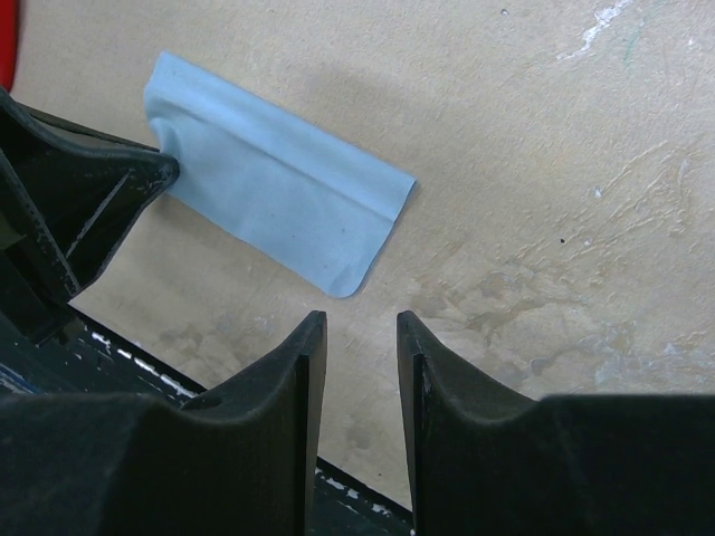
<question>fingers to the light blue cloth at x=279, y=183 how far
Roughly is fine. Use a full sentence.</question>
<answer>The straight-line distance between the gripper tips and the light blue cloth is 0.09 metres.</answer>
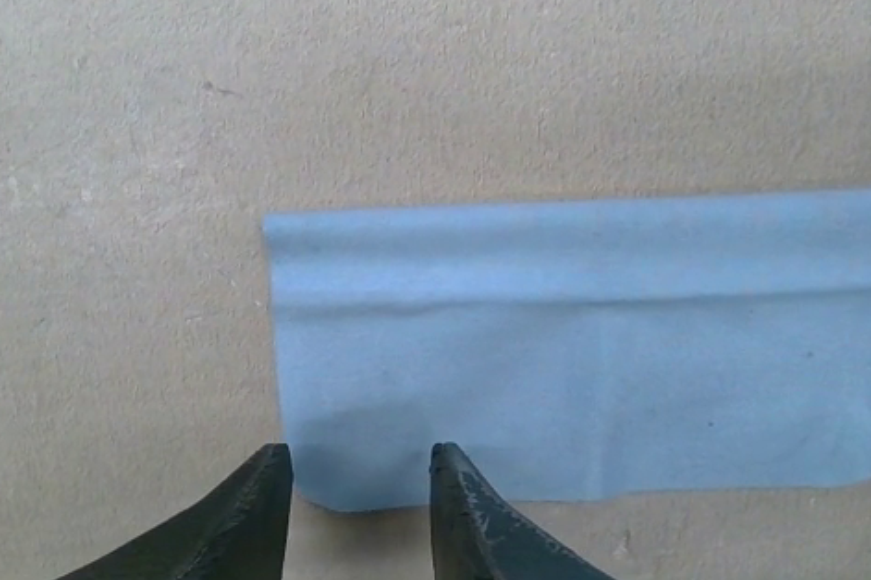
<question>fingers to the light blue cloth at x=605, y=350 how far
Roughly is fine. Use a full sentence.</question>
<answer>The straight-line distance between the gripper tips and the light blue cloth is 0.06 metres.</answer>
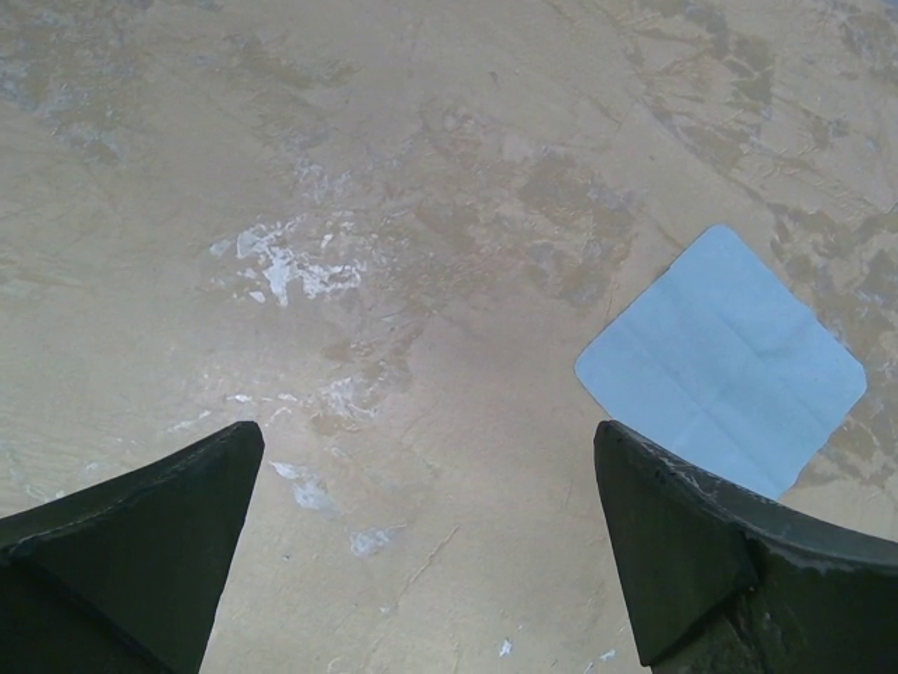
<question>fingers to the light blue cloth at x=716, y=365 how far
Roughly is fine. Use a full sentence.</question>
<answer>The straight-line distance between the gripper tips and the light blue cloth is 0.23 metres.</answer>
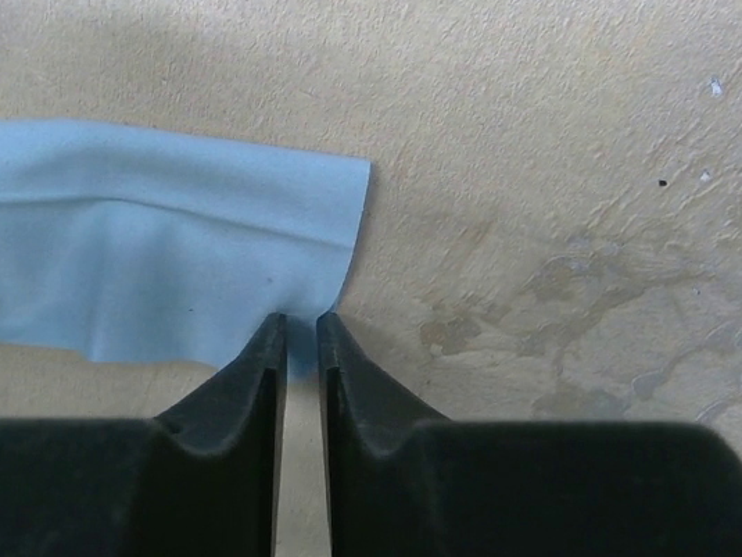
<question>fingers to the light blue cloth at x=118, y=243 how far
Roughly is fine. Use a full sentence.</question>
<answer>The straight-line distance between the gripper tips and the light blue cloth is 0.05 metres.</answer>
